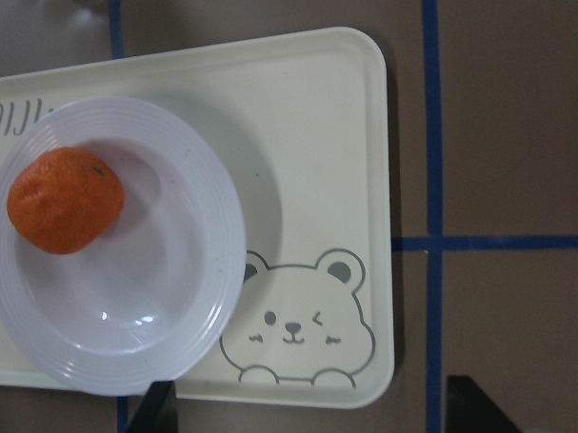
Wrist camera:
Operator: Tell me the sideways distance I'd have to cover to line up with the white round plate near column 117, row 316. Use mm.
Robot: left by 142 mm
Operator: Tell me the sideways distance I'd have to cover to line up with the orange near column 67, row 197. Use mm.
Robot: left by 156 mm
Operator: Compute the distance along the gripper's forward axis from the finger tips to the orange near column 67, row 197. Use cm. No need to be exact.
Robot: roughly 15 cm
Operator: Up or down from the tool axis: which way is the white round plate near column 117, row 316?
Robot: down
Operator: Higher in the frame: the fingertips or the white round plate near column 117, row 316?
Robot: the white round plate near column 117, row 316
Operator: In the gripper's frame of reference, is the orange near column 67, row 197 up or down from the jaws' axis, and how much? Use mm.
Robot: up by 66 mm
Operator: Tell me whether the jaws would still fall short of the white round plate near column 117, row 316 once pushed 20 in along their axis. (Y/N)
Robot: N
